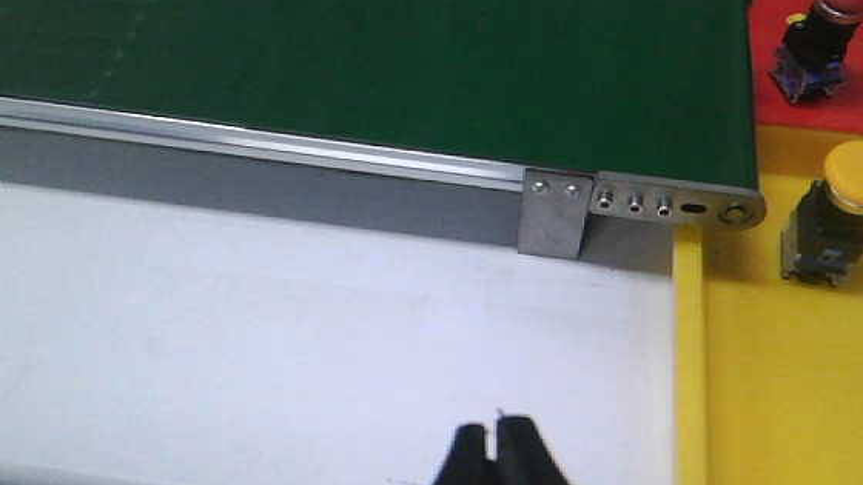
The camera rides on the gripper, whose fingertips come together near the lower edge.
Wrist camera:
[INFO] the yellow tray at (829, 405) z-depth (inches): 14.4
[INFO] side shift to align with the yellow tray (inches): right by 6.2
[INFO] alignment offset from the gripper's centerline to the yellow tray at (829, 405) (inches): right by 6.2 and down by 4.6
